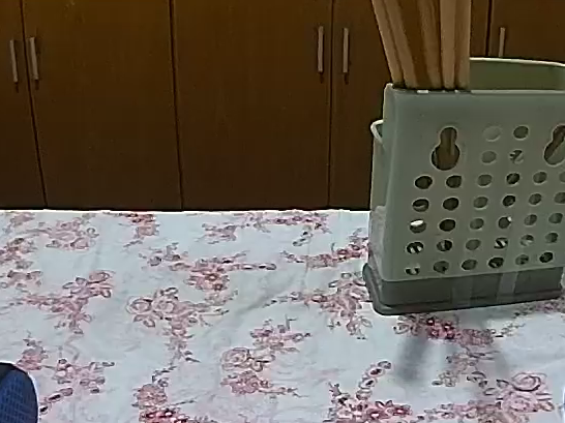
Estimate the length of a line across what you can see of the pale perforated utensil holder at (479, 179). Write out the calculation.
Real span ≈ 15.3 cm
Edges: (479, 305), (494, 59)
Span in the image = √((494 − 479)² + (305 − 59)²) = 246 px
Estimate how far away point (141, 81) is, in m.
1.483
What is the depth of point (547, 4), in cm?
142.9
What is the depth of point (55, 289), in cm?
39.1
